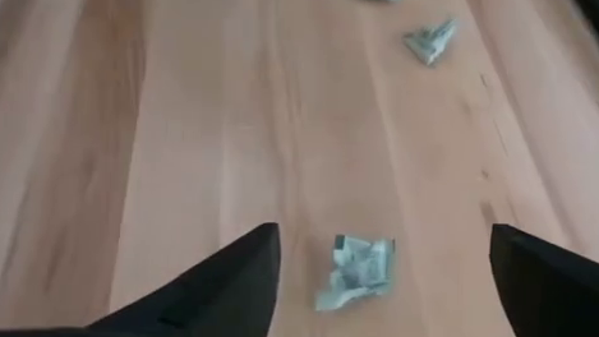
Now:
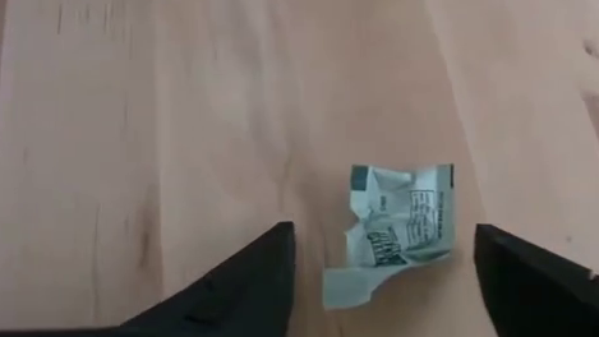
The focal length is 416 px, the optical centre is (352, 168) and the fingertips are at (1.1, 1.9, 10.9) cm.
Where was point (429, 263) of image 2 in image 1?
[378, 291]
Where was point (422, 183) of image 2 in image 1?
[376, 248]
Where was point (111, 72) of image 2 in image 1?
[197, 171]
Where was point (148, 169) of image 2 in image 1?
[214, 231]
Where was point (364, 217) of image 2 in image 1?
[341, 265]
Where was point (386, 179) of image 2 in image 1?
[355, 244]
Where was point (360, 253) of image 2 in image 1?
[338, 284]
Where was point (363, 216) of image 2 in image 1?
[341, 264]
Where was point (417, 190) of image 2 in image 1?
[373, 251]
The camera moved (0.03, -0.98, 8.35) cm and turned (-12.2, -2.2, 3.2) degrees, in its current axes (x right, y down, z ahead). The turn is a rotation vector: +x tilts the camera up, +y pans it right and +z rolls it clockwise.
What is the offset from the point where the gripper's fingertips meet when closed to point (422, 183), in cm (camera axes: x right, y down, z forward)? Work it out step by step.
Match in image 1: (376, 248)
Lens distortion: small
Without the rotation = (376, 248) rotated by (12.2, 2.2, -3.2) degrees = (393, 157)
Shift in x = 393 - 422 = -29 px
Pixels from centre = 393 - 352 = 41 px
Depth = (focal length · move right - pixels from centre · move ahead) / shift = (416 · 0.03 - 41 · 8.35) / (-29) = (12.48 - 342.35) / (-29) = -329.87 / (-29) = 11.4 cm
Right of the camera = (x - centre x) · depth / focal length = (422 - 352) · 11.4 / 416 = 1.9 cm
Down from the camera = (y - centre y) · depth / focal length = (183 - 168) · 11.4 / 416 = 0.4 cm
Offset = (right, down, depth) - fingertips = (1.9, 0.4, 11.4) - (1.1, 1.9, 10.9) = (0.8, -1.5, 0.5) cm
Between the fingers? maybe
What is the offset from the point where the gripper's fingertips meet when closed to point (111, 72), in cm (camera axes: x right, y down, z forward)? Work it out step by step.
Match in image 1: (197, 171)
Lens distortion: small
Without the rotation = (197, 171) rotated by (12.2, 2.2, -3.2) degrees = (210, 90)
Shift in x = 210 - 111 = 99 px
Pixels from centre = 210 - 352 = -142 px
Depth = (focal length · move right - pixels from centre · move ahead) / shift = (416 · 0.03 - (-142) · 8.35) / 99 = (12.48 - (-1185.7)) / 99 = 1198.18 / 99 = 12.1 cm
Right of the camera = (x - centre x) · depth / focal length = (111 - 352) · 12.1 / 416 = -7.0 cm
Down from the camera = (y - centre y) · depth / focal length = (72 - 168) · 12.1 / 416 = -2.8 cm
Offset = (right, down, depth) - fingertips = (-7.0, -2.8, 12.1) - (1.1, 1.9, 10.9) = (-8.1, -4.7, 1.2) cm
Between the fingers? no
